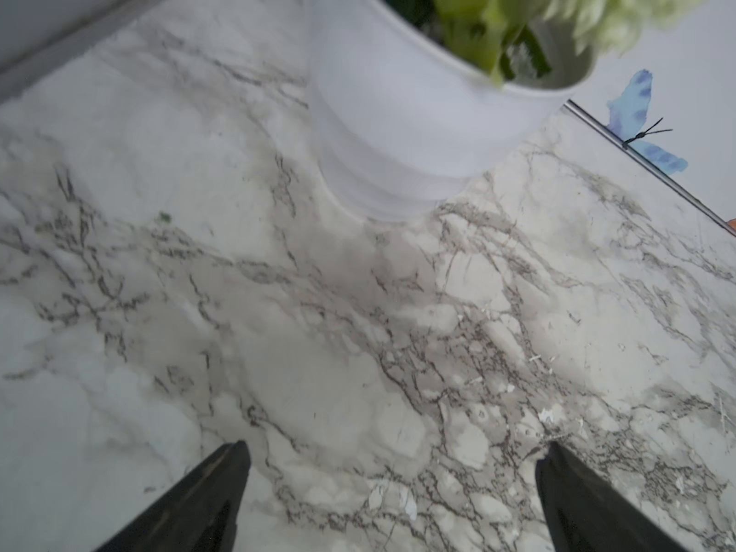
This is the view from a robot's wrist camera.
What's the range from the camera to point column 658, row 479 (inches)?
Approximately 7.5 inches.
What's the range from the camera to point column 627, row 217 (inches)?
Approximately 11.0 inches.
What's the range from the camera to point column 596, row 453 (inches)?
Approximately 7.3 inches.
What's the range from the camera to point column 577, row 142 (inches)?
Approximately 11.7 inches.
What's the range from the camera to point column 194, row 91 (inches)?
Approximately 7.6 inches.
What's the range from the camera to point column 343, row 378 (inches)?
Approximately 6.3 inches.
